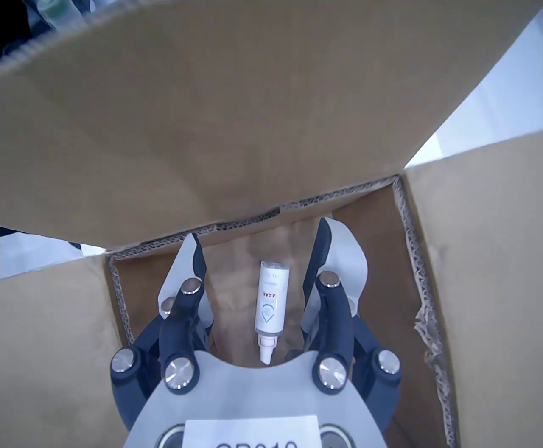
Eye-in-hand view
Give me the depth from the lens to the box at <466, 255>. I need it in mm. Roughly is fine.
137 mm.
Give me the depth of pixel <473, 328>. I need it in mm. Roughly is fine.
137 mm.
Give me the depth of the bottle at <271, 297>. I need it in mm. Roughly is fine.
255 mm.
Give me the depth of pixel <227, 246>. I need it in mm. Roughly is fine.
304 mm.
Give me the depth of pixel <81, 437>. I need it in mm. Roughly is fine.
135 mm.
